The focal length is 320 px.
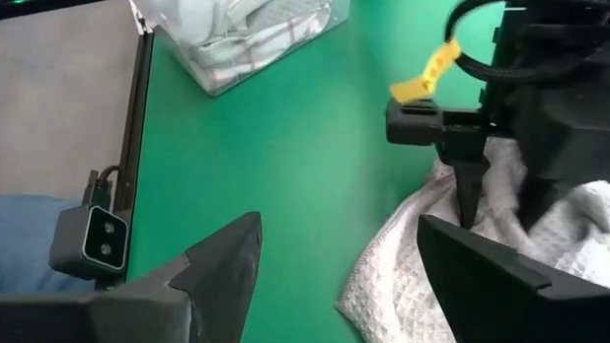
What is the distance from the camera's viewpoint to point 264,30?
1.155ft

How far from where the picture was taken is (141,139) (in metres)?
0.349

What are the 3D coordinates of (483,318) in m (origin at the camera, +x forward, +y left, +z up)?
(0.072, -0.041, -0.034)

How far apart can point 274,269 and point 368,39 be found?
0.294m

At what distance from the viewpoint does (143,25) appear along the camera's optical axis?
17.90 inches

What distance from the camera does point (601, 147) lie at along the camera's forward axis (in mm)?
144

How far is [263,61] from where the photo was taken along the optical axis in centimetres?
37.6

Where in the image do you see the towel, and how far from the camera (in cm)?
(416, 279), 24.0 cm

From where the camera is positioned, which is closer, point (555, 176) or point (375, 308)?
point (555, 176)

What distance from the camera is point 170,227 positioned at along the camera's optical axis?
0.934ft

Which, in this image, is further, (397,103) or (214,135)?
(214,135)

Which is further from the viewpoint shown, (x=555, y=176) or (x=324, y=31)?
(x=324, y=31)

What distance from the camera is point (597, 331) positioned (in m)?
0.046

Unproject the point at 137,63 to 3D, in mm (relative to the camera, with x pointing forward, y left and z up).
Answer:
(419, 219, 141)

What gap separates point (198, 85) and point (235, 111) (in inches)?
2.69

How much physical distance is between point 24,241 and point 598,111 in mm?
438

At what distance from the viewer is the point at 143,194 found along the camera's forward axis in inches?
12.07

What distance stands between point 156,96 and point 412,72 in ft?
0.976
